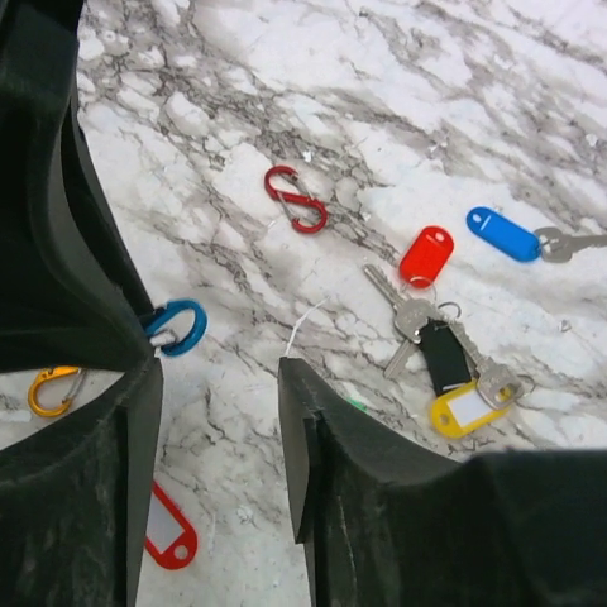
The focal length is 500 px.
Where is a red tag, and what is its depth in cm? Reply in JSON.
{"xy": [426, 257], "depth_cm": 29.3}
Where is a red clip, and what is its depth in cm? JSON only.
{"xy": [294, 197], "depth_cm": 30.1}
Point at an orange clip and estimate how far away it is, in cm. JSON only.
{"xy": [53, 391], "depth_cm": 25.2}
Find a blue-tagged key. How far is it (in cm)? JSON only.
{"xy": [502, 233], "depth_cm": 30.6}
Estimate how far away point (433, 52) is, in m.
0.367
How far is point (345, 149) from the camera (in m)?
0.325
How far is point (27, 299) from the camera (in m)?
0.132
